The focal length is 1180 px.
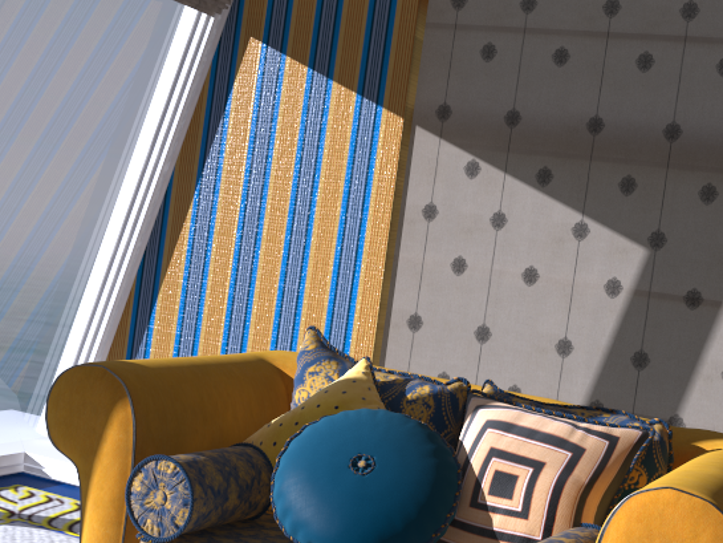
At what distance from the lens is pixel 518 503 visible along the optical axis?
2869mm

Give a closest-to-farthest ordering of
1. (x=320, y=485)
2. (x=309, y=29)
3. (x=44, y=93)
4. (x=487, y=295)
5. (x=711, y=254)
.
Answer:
(x=320, y=485), (x=711, y=254), (x=487, y=295), (x=309, y=29), (x=44, y=93)

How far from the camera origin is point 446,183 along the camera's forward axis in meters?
4.98

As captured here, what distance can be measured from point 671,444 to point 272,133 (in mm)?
2670

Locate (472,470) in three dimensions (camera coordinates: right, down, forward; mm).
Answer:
(281, 501, 2959)

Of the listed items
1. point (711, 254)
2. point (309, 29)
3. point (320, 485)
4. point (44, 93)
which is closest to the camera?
point (320, 485)

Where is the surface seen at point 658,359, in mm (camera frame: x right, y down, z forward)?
(1160, 342, 4573)

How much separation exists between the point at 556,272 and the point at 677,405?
706 millimetres

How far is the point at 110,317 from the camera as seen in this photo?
18.2ft

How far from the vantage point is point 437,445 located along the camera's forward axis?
9.74ft

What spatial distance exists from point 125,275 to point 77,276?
999 inches

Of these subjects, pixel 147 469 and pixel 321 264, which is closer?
pixel 147 469

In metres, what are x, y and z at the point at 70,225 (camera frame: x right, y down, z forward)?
(-7.32, -1.17, 29.81)

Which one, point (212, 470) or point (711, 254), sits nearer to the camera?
point (212, 470)

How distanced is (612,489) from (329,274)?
2413 mm

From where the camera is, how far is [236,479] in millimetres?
3097

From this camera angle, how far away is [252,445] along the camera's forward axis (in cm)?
328

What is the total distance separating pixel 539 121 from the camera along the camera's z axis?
4808mm

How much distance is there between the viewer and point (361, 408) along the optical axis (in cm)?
318

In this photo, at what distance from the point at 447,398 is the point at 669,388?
1.59 m

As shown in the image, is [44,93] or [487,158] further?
[44,93]

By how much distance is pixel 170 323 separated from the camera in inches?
217

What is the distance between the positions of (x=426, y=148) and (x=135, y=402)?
2.31 metres
